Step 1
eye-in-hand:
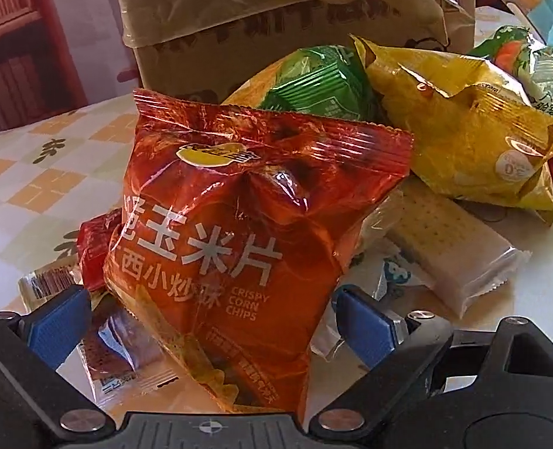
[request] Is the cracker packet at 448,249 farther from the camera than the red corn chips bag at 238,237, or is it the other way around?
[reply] The cracker packet
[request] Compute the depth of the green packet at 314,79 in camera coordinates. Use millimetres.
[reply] 213 mm
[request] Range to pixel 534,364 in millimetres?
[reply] 83 mm
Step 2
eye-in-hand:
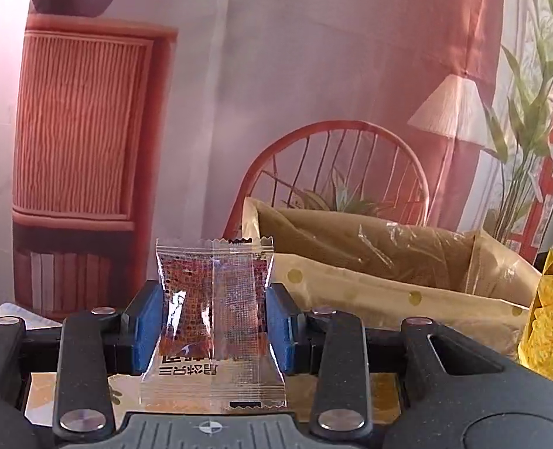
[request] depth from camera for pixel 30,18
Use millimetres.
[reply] 466 mm
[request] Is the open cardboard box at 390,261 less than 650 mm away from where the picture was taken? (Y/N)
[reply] Y
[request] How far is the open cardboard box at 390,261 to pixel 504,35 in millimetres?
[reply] 611 mm
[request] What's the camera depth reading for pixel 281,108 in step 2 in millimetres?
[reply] 645 mm
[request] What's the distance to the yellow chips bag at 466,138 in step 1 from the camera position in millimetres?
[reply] 200 mm
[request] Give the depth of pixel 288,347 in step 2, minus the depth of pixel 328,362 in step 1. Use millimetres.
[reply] -84 mm
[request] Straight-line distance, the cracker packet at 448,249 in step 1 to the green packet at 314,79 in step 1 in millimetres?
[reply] 109 mm
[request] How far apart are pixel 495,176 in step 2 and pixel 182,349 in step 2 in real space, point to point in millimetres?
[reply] 920 mm
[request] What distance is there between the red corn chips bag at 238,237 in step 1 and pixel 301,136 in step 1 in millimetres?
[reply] 38 mm
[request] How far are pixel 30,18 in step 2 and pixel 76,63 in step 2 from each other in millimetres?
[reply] 94 mm
